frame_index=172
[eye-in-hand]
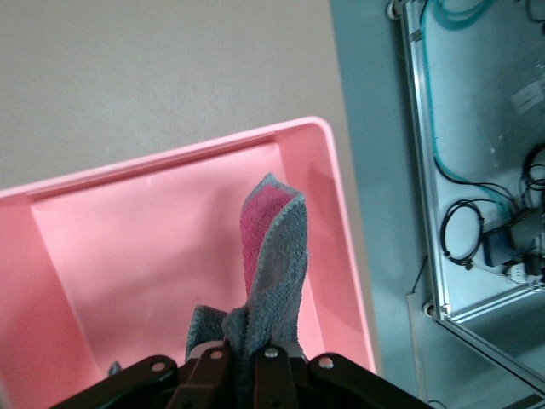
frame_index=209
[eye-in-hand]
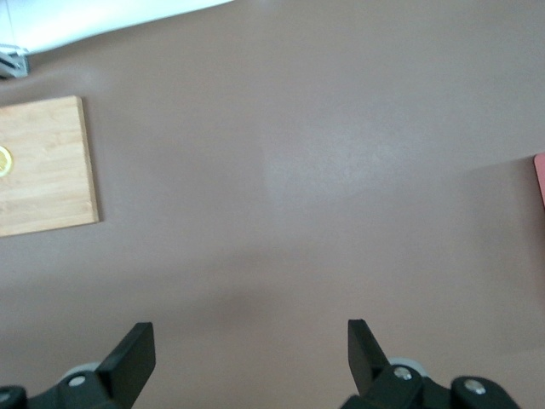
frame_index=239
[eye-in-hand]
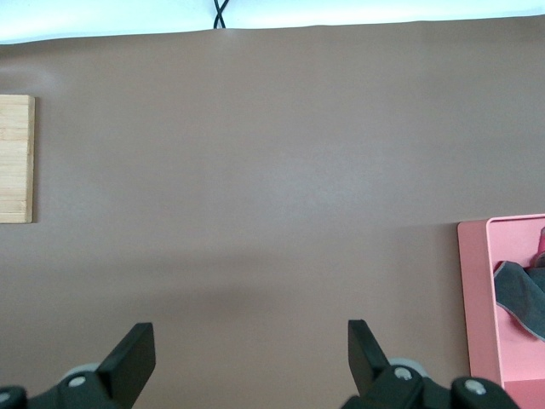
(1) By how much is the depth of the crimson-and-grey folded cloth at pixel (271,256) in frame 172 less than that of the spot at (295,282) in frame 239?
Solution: 18 inches
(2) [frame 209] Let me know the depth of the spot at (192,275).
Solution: 24 inches
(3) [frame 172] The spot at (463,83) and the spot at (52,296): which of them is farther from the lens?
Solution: the spot at (463,83)
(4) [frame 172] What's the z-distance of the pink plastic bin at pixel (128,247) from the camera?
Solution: 12 inches
